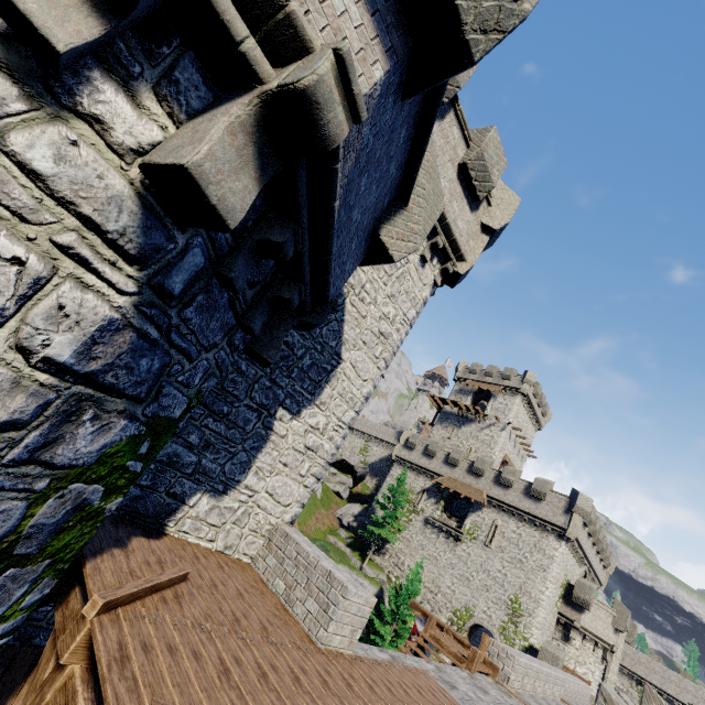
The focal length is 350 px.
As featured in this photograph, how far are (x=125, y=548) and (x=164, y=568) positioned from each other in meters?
0.64

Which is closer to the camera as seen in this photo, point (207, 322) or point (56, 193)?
point (56, 193)

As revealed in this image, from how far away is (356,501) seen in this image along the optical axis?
2132 inches

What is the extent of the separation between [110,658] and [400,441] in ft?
144

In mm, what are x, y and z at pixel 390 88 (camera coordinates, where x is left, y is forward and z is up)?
(-356, 3301, 2470)

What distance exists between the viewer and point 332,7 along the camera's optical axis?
258 centimetres

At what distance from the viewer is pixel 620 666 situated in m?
47.1

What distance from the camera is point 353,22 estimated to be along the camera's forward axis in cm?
272

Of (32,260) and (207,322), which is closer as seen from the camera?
(32,260)

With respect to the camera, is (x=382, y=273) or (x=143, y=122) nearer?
(x=143, y=122)

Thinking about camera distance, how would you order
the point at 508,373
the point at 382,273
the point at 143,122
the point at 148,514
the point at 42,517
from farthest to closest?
the point at 508,373 > the point at 382,273 > the point at 148,514 > the point at 42,517 > the point at 143,122

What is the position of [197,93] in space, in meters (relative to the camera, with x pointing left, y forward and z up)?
(1.07, 2.44, 1.80)

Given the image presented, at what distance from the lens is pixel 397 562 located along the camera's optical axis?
119 ft

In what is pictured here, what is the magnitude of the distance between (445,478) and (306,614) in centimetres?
3565

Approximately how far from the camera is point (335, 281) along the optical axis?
523cm

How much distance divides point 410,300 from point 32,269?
9.24 meters

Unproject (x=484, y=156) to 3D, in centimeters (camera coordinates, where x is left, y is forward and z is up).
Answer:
(-397, 1064, 590)

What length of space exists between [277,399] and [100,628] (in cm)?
478

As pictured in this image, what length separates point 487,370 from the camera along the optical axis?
51.1m

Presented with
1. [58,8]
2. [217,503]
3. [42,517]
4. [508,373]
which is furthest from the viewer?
[508,373]

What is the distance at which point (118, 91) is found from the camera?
215cm

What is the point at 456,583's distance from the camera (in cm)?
3284

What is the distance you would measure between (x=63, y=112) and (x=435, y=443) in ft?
143
